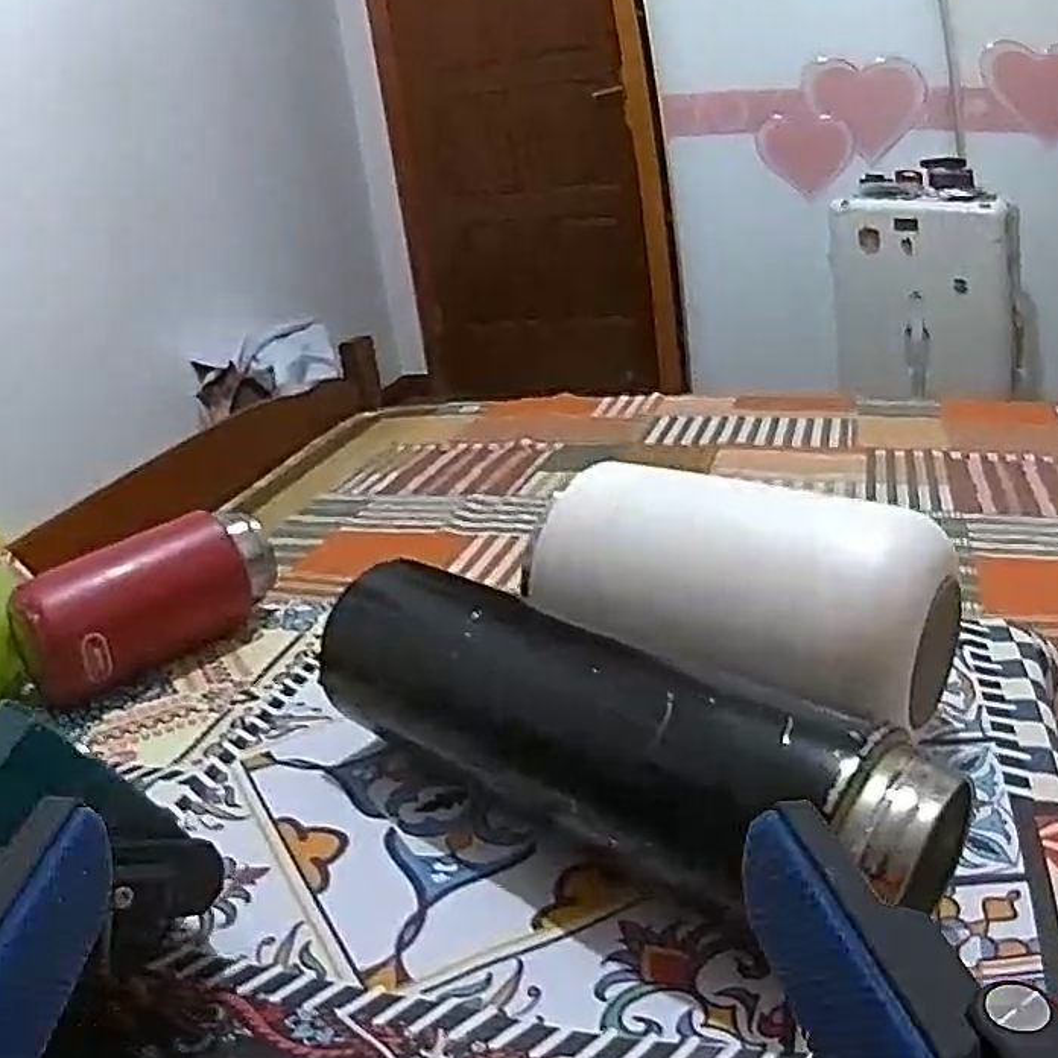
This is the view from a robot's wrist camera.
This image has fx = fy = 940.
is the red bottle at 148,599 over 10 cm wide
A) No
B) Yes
A

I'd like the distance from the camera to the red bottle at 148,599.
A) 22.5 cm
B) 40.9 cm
B

